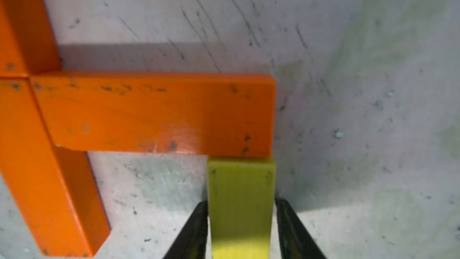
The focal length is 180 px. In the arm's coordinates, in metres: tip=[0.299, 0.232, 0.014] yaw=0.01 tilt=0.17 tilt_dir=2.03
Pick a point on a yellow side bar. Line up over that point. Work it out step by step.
Yellow side bar: pixel (241, 184)
Spot straight below the gripper: (239, 208)
Offset right in the image ≈ 0.001 m
Offset up in the image ≈ 0.027 m
Image right, in the arm's axes = (cos(yaw), sin(yaw)) = (cos(0.01), sin(0.01)) = (1.000, 0.010)
Image up, in the arm's axes = (-sin(yaw), cos(yaw)) = (-0.010, 1.000)
Move = offset right × image right + offset up × image up = 0.001 × (1.000, 0.010) + 0.027 × (-0.010, 1.000) = (0.001, 0.027) m
New position = tip + move = (0.299, 0.232) + (0.001, 0.027) = (0.300, 0.259) m
Distance to move = √(0.001² + 0.027²) = 0.027 m
Lined up before moving (within 0.02 m)? 0.027 ≥ 0.02, so no
